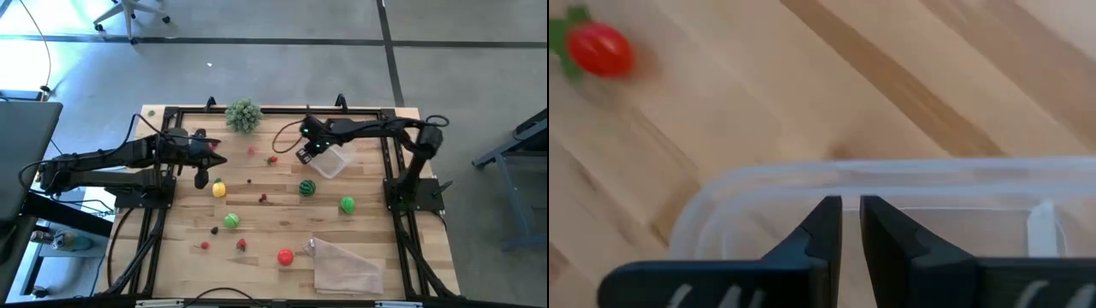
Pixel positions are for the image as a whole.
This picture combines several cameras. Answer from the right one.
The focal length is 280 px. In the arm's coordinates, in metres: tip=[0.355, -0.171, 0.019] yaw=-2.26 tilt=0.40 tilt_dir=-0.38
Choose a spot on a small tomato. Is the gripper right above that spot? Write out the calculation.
Small tomato: at (599, 49)
Going straight down, the gripper lands at: (854, 194)
Error right in the image ~ -0.120 m
Error up in the image ~ 0.070 m
Image right, in the arm's axes = (cos(yaw), sin(yaw)) = (cos(-2.26), sin(-2.26)) = (-0.636, -0.772)
Image up, in the arm's axes = (-sin(yaw), cos(yaw)) = (0.772, -0.636)
Move = error right * image right + error up * image up = -0.120 * (-0.636, -0.772) + 0.070 * (0.772, -0.636) = (0.130, 0.048) m
Target = tip + move = (0.355, -0.171) + (0.130, 0.048) = (0.485, -0.123) m
Length of the move = sqrt(0.130**2 + 0.048**2) = 0.139 m
Lined up (within 0.02 m)? 0.139 >= 0.02, so no
